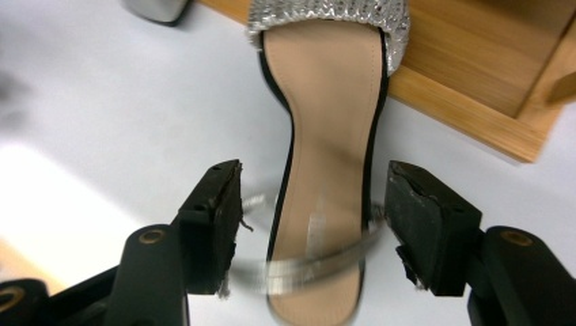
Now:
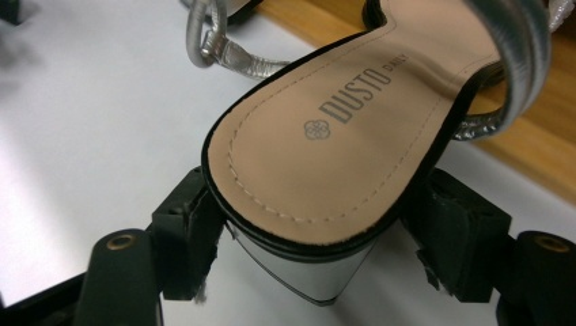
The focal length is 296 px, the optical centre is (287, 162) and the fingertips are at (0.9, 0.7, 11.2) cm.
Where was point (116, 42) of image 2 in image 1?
[86, 55]
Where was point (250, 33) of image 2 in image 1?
[194, 23]
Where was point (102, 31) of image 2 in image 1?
[68, 48]
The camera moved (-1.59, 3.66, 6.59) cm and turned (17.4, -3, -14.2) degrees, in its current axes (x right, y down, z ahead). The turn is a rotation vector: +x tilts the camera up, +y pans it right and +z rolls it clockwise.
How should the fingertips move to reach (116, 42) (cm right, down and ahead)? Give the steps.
In image 1: (86, 55)
Lens distortion: small
Corrected for the turn = (86, 55) rotated by (-17.4, 3, 14.2) degrees = (140, 112)
Parallax in y = 112 - 42 = 70 px
Pixels from centre = 112 - 162 = -50 px
Depth = (focal length × move down - pixels from centre × move ahead) / parallax = (296 × 3.66 - (-50) × 6.59) / 70 = (1083.36 - (-329.5)) / 70 = 1412.86 / 70 = 20.2 cm
Right of the camera = (x - centre x) × depth / focal length = (116 - 287) × 20.2 / 296 = -11.7 cm
Down from the camera = (y - centre y) × depth / focal length = (42 - 162) × 20.2 / 296 = -8.2 cm
From the fingertips = (right, down, depth) - fingertips = (-11.7, -8.2, 20.2) - (0.9, 0.7, 11.2) = (-12.6, -8.9, 9.0) cm
Is that point where the fingertips would close? no
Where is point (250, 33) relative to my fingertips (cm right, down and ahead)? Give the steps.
In image 1: (194, 23)
Lens distortion: small
Corrected for the turn = (194, 23) rotated by (-17.4, 3, 14.2) degrees = (241, 108)
Parallax in y = 108 - 33 = 75 px
Pixels from centre = 108 - 162 = -54 px
Depth = (focal length × move down - pixels from centre × move ahead) / parallax = (296 × 3.66 - (-54) × 6.59) / 75 = (1083.36 - (-355.86)) / 75 = 1439.22 / 75 = 19.2 cm
Right of the camera = (x - centre x) × depth / focal length = (250 - 287) × 19.2 / 296 = -2.4 cm
Down from the camera = (y - centre y) × depth / focal length = (33 - 162) × 19.2 / 296 = -8.4 cm
From the fingertips = (right, down, depth) - fingertips = (-2.4, -8.4, 19.2) - (0.9, 0.7, 11.2) = (-3.3, -9.1, 8.0) cm
Is that point where the fingertips would close? no
